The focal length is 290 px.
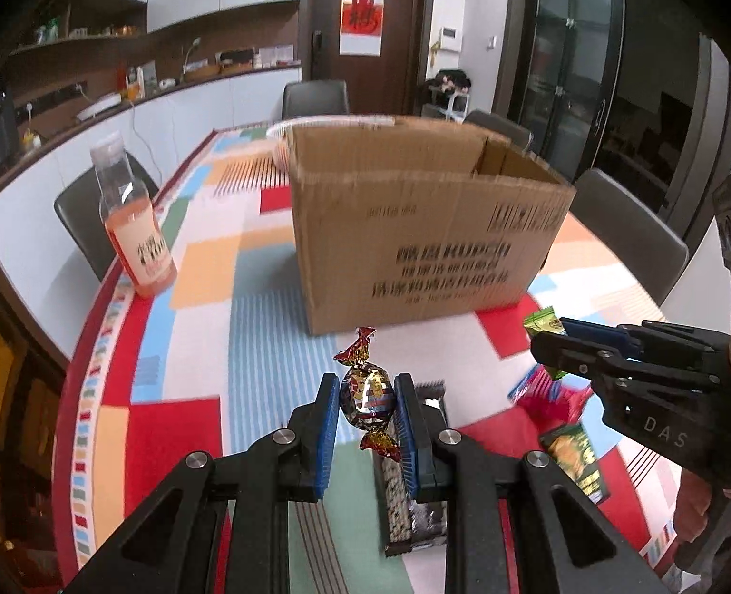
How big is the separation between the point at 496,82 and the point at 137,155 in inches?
88.01

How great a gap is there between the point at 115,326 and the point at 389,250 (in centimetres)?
32.4

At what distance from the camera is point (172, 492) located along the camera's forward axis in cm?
4.7

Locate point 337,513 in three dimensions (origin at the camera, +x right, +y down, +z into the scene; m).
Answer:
(-0.019, 0.149, 0.160)

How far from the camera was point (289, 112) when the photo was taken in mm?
1396

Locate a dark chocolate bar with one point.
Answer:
(410, 503)

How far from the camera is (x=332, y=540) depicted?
0.145m

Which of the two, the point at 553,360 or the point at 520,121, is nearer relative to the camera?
the point at 553,360

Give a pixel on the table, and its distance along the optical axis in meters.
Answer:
(189, 317), 0.274 meters

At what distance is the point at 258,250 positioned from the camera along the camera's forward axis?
0.358 m

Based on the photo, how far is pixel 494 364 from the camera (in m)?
0.253

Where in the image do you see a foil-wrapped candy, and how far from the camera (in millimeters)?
(366, 400), 109 millimeters

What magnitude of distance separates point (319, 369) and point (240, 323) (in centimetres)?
9.9

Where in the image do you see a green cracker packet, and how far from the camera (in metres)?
(576, 460), 0.170 metres

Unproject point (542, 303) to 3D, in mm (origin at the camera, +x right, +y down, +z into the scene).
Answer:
(220, 6, 316)

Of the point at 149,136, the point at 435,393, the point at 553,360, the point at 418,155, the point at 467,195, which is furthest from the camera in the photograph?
the point at 149,136

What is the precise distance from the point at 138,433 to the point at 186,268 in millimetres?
221

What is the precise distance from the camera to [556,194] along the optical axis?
0.634ft

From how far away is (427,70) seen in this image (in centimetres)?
181.5

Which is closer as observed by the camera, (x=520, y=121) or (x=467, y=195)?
(x=467, y=195)

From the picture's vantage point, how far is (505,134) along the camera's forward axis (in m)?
0.749
